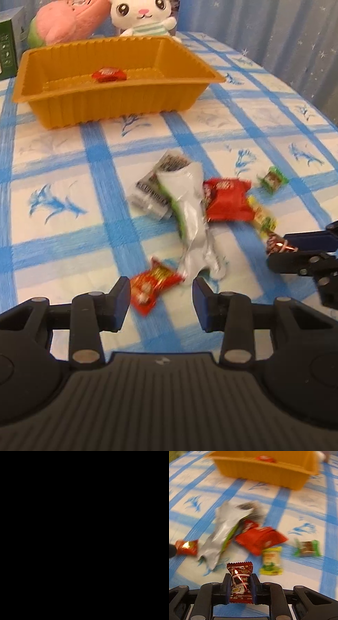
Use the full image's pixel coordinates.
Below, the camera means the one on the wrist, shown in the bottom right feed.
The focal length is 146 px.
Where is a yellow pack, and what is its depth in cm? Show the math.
Position in the image: (271, 561)
Edges: (269, 547), (271, 575)
Size in the image = sqrt((271 - 269)^2 + (575 - 547)^2) = 28 px
True size ≈ 4.0 cm
Depth = focal length * true size / size in the image = 146 * 4.0 / 28 = 20.9 cm
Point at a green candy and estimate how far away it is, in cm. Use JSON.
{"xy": [308, 548], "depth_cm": 20.1}
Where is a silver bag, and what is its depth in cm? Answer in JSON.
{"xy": [221, 532], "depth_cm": 21.5}
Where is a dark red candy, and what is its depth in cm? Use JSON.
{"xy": [240, 580], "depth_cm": 13.5}
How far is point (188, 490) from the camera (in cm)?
34.5
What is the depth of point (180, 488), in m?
0.36
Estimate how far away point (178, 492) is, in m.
0.34
